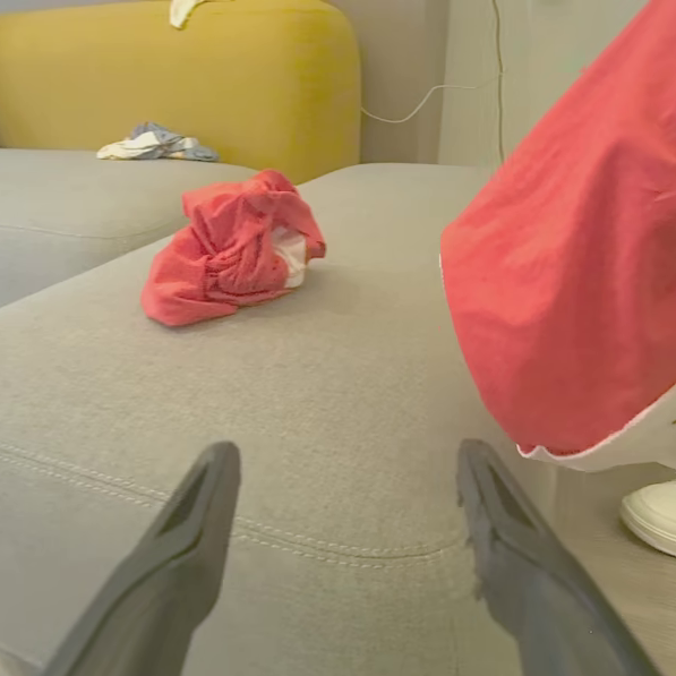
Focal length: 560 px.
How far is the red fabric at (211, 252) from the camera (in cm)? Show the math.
Actual size ≈ 14.2 cm
Endpoints: (149, 275), (312, 216)
Apparent size = √((312 − 149)² + (275 − 216)²) = 173 px
Depth = focal length × actual size / apparent size = 560 × 14.2 / 173 = 46.0 cm
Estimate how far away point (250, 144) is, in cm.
123.7
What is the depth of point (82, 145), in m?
1.369
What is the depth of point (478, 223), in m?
0.249
